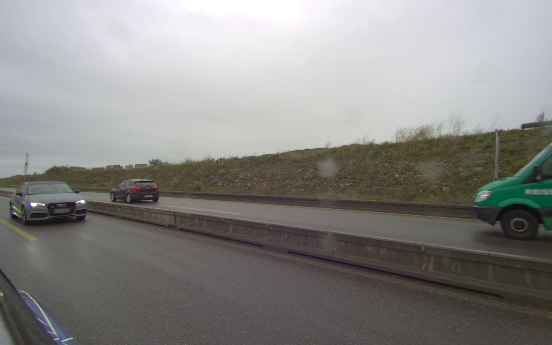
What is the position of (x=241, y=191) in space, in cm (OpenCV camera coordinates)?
(-324, 169, 2673)

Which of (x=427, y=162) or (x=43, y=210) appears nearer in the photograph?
(x=43, y=210)

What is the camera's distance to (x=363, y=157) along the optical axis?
24079 mm

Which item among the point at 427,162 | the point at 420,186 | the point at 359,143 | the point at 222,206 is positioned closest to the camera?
the point at 222,206

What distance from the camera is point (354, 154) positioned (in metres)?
25.4

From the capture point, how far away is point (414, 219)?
10220 mm

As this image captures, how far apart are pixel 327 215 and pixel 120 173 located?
49.9 metres

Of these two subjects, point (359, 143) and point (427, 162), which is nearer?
point (427, 162)

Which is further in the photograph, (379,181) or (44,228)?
(379,181)

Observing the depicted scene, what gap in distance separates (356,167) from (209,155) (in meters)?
22.2

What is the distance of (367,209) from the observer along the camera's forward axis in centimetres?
1248

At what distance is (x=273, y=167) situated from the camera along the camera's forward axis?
29.6m

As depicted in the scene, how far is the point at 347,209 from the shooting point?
12920 mm

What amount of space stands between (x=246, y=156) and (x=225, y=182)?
13.6 ft

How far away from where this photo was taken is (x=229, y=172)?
3292 cm

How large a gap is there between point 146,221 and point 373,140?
21.5m

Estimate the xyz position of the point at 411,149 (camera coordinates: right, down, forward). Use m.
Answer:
(10.57, -1.72, 22.62)

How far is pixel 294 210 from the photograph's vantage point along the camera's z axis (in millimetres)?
12945

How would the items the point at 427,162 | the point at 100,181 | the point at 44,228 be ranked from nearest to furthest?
the point at 44,228 → the point at 427,162 → the point at 100,181

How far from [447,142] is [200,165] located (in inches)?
1151

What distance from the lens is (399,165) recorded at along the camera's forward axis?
2102cm

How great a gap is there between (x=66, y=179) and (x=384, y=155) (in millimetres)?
62848

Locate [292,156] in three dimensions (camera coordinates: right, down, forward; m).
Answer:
(1.62, -1.55, 29.16)
